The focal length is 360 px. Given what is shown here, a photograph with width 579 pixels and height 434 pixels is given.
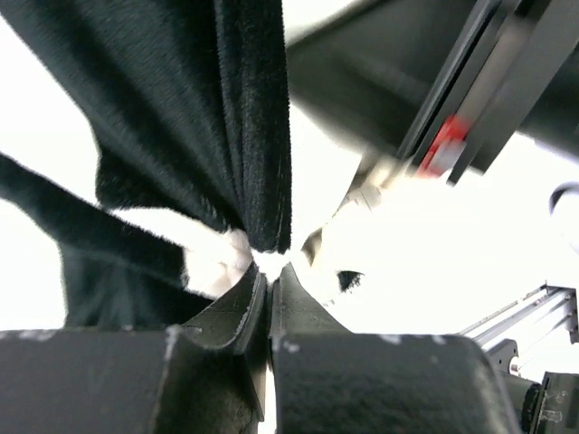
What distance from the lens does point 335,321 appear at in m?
0.08

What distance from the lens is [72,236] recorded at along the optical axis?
0.20 meters

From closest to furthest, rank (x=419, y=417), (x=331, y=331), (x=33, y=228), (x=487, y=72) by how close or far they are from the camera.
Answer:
(x=419, y=417) → (x=331, y=331) → (x=487, y=72) → (x=33, y=228)

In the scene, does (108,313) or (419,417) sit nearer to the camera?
(419,417)

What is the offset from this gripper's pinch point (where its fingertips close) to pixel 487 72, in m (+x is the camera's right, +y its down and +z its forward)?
(0.065, -0.062, -0.043)

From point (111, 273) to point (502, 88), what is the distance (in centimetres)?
21.2

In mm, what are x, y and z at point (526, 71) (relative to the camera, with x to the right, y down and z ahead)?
(67, -42, 98)

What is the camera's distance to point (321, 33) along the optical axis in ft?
0.46

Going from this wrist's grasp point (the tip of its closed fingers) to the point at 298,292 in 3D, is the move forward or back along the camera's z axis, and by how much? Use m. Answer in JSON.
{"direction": "back", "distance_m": 0.048}

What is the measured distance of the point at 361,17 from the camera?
13.1 cm

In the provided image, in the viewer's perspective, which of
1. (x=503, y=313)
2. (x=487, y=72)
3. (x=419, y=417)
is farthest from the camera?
(x=503, y=313)

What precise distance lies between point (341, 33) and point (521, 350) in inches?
21.87

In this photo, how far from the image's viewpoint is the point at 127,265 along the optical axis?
0.683 feet

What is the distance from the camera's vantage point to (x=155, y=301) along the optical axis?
21.5 centimetres

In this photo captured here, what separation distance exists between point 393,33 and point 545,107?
57mm

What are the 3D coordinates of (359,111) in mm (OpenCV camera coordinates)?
(28, -43, 140)

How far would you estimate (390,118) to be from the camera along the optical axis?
0.13 m

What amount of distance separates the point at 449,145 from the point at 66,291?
0.712 feet

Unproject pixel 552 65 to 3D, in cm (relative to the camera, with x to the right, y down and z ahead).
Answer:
(7.1, -4.2, 9.4)

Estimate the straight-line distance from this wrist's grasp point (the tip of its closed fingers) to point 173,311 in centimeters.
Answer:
9.9

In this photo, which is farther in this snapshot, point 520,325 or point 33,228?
point 520,325

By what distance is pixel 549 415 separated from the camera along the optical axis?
1.142 ft

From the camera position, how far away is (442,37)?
4.70 inches

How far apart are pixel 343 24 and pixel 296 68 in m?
0.03

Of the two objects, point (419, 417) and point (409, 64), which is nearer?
point (419, 417)

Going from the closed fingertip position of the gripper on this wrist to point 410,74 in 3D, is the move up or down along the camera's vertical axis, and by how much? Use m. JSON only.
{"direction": "up", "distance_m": 0.070}

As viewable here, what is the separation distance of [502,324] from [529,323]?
8.0 centimetres
